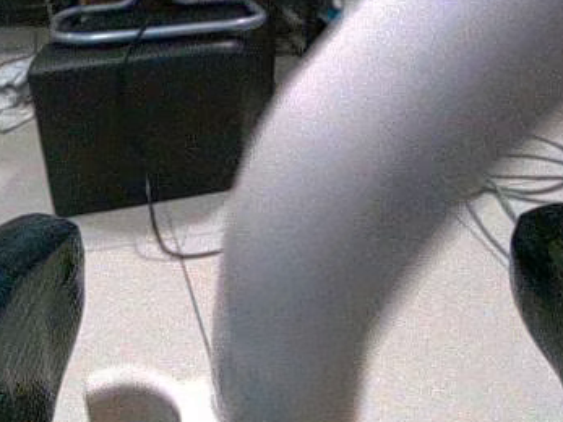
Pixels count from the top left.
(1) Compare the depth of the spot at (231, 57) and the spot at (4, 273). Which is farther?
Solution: The spot at (231, 57).
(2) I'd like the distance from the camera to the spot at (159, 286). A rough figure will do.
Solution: 1010 mm.
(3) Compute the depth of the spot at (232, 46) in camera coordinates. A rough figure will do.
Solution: 1094 mm.
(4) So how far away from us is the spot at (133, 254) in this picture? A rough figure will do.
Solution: 1069 mm.
